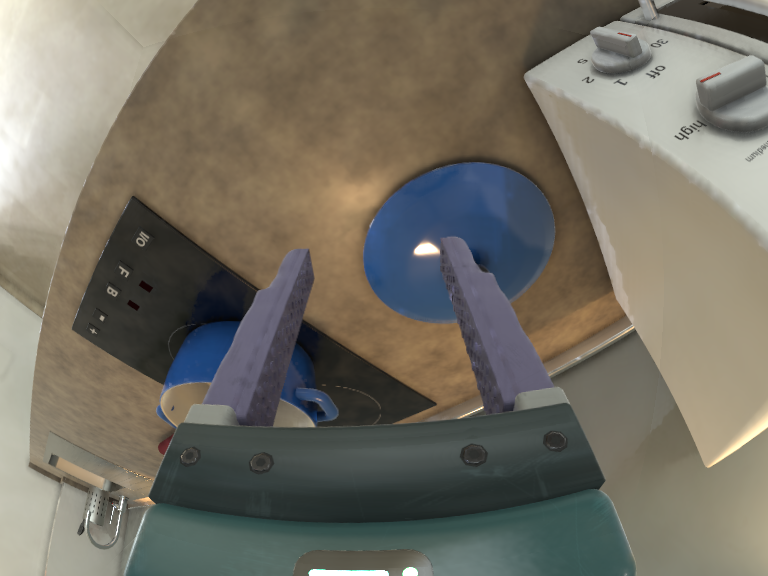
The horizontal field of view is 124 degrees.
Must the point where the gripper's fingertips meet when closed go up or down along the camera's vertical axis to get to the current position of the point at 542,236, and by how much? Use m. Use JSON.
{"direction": "up", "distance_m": 0.036}

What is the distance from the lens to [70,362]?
0.44 metres

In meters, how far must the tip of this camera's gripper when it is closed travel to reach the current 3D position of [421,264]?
0.16

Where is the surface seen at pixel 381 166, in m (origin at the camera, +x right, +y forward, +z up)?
(-0.002, 0.280, 0.100)

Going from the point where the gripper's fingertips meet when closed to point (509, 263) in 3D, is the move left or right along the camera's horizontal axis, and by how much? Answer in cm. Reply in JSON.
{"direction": "right", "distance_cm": 12.5}

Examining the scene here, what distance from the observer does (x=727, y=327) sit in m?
0.11

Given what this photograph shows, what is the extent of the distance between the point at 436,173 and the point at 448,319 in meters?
0.17

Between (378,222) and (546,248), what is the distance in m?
0.17

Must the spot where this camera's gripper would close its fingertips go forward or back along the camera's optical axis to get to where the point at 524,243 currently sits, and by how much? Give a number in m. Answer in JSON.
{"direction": "forward", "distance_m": 0.150}

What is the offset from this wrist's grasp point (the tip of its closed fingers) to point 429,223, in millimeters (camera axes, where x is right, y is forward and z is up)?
(42, 130, 41)

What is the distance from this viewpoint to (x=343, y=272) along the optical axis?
354 mm

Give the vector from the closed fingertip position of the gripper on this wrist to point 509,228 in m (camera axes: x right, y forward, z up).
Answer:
(0.117, 0.136, 0.039)

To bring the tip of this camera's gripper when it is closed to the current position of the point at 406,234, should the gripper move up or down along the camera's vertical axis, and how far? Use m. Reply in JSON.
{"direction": "up", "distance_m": 0.032}

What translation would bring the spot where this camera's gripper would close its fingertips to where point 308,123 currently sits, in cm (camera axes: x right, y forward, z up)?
(-5.4, 8.2, 11.2)

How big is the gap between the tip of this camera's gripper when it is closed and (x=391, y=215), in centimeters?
14.0

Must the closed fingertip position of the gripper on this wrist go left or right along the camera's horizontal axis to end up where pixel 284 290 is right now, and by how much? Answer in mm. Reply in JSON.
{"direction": "left", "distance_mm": 33}

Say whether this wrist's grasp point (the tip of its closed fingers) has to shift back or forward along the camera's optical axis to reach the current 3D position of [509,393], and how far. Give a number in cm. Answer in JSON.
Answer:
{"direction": "back", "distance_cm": 8.9}

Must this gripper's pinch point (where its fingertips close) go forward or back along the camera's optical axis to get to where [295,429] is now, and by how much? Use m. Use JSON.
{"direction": "back", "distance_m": 0.106}

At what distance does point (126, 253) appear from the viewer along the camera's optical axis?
1.002 ft

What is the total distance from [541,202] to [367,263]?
173 millimetres
